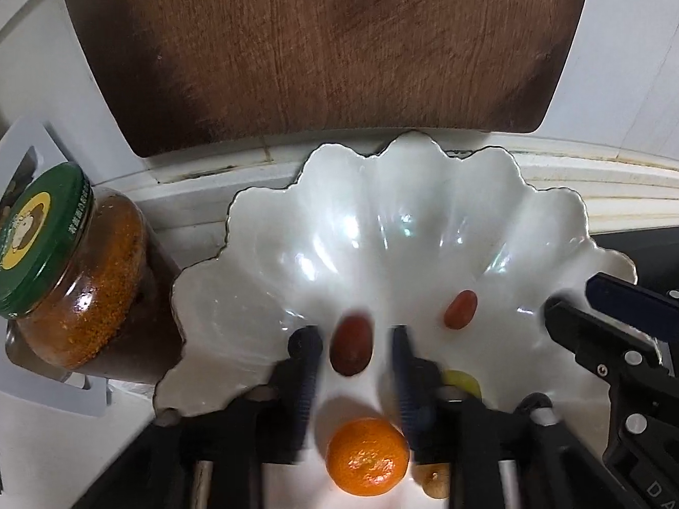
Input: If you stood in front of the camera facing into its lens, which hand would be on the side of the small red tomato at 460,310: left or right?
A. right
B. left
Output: B
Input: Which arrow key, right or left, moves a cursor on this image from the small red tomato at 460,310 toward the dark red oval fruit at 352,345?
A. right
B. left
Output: B
